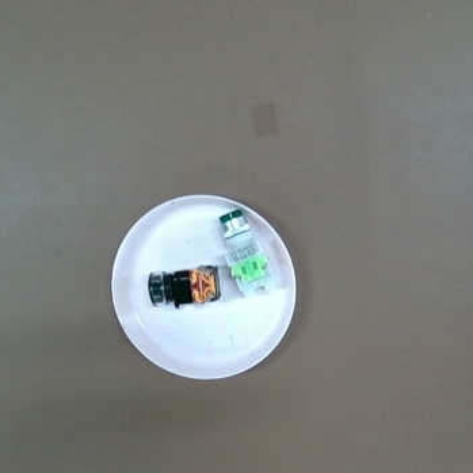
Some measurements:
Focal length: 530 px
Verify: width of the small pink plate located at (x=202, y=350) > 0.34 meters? no
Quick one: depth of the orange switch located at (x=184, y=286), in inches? Roughly 20.1 inches.
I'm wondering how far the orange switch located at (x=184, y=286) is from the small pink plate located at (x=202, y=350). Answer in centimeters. That's roughly 7.6 centimeters.
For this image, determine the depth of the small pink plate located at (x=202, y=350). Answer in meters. It's 0.547 meters away.
